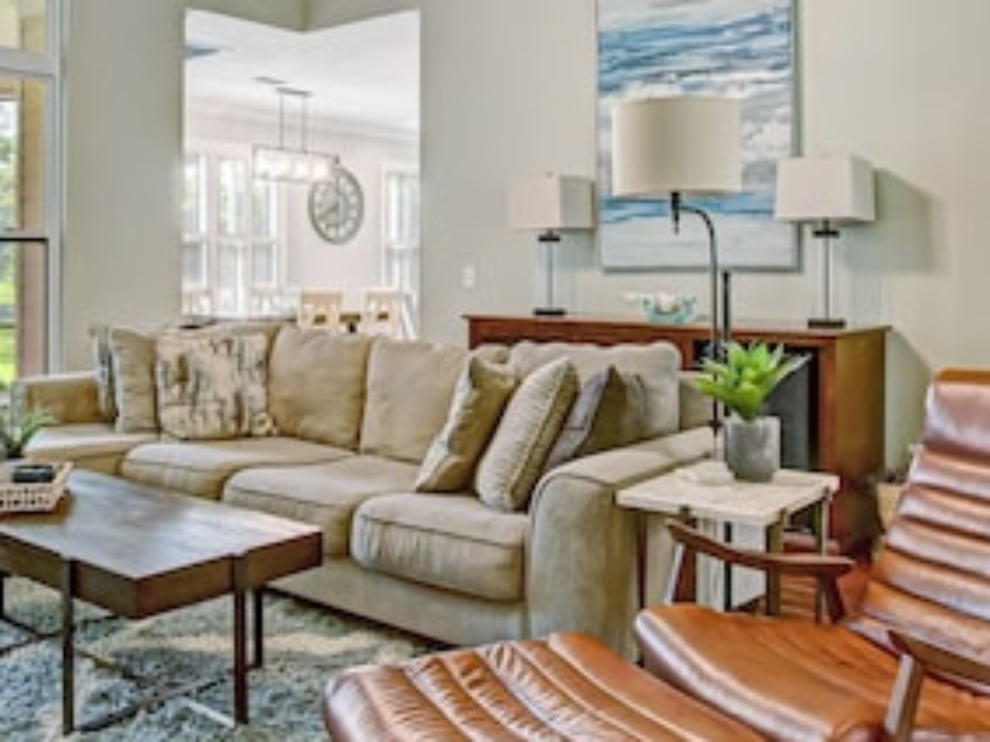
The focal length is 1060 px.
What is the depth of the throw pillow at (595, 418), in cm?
313.5
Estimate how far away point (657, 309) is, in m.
4.770
